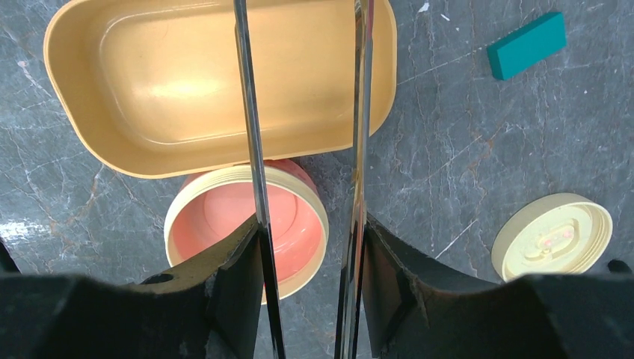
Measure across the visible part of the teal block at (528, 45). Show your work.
Real size: about 2.7 cm
Endpoints: (519, 29), (537, 61)
Size in the image = sqrt((537 - 519)^2 + (61 - 29)^2) = 37 px
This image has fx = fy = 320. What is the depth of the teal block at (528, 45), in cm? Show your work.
Depth = focal length * real size / size in the image = 320 * 2.7 / 37 = 23.4 cm
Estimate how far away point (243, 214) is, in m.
0.27
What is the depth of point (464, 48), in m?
0.24
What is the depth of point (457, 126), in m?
0.27
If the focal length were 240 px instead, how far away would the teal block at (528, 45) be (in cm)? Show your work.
Depth = focal length * real size / size in the image = 240 * 2.7 / 37 = 17.5 cm
